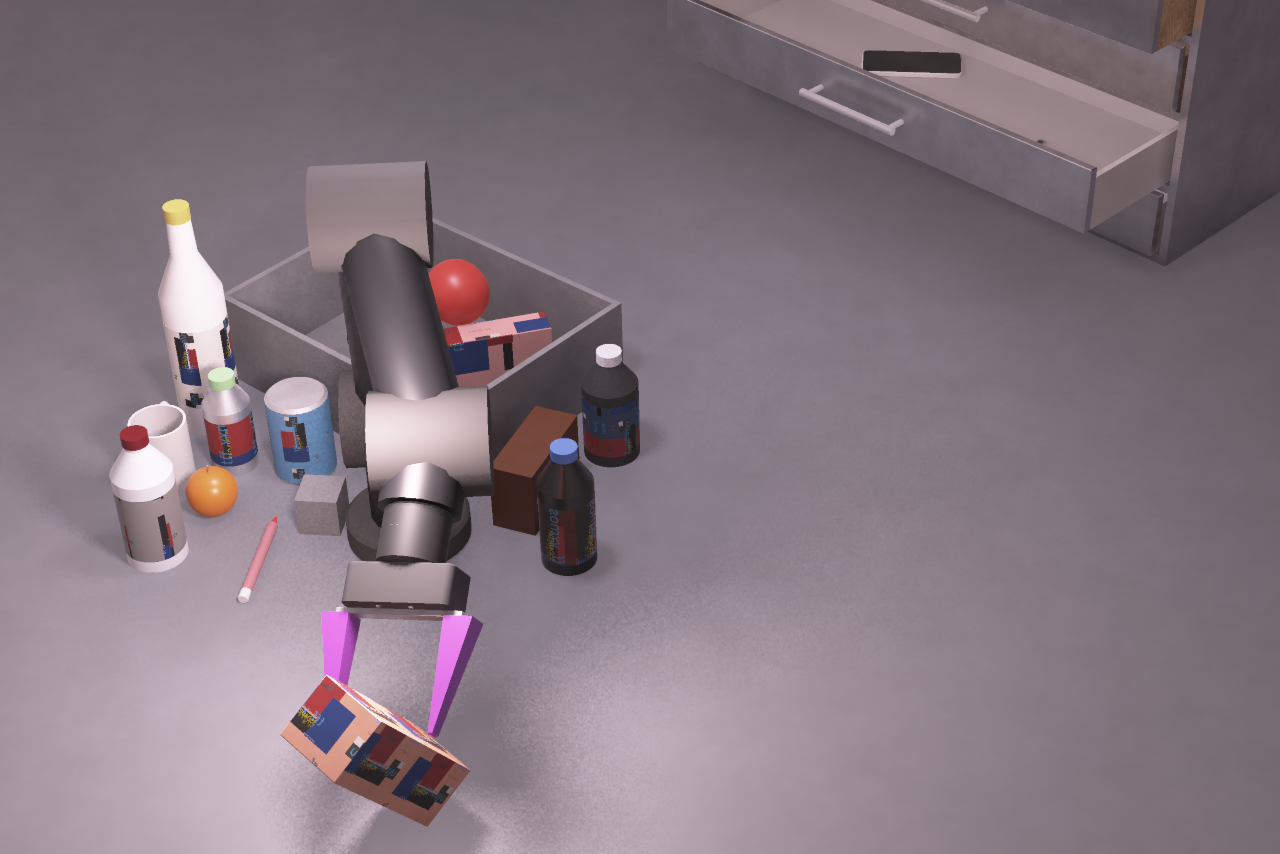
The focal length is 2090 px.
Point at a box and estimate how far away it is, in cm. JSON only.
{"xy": [374, 752], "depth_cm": 186.0}
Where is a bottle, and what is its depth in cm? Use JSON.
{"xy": [229, 424], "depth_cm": 245.0}
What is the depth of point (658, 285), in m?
2.815
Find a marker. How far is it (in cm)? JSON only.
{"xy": [258, 561], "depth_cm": 234.9}
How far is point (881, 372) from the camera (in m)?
2.641
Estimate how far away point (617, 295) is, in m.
2.797
